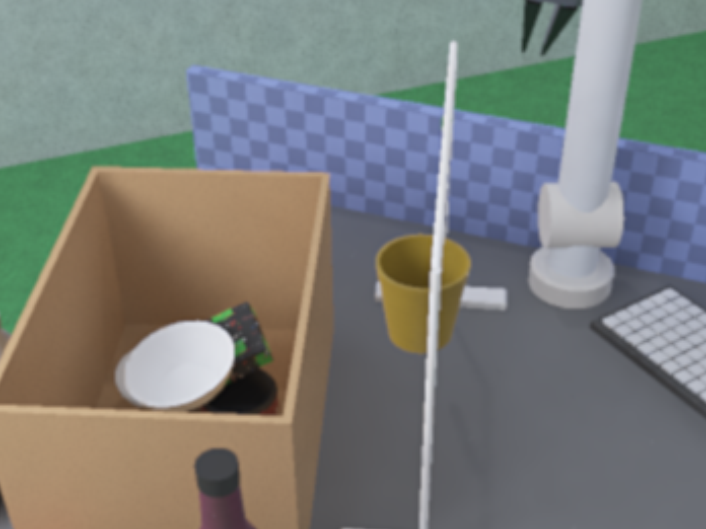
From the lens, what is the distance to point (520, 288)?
135.5 cm

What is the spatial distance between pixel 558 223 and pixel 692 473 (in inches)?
12.69

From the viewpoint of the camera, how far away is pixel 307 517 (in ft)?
3.357

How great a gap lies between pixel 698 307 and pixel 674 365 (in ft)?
0.398

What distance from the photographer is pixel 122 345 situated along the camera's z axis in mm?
1269

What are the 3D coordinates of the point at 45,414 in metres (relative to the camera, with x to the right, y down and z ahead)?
(-0.251, 0.123, 0.871)

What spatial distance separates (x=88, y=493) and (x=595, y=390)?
0.577m

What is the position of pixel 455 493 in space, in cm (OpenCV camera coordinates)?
(10.4, 23.2, 108.5)

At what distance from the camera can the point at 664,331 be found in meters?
1.262

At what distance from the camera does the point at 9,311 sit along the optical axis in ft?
9.086

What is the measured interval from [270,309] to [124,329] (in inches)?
7.13

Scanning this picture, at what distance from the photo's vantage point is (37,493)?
3.054 ft

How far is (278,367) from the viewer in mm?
1235

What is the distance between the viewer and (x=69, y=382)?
3.581ft
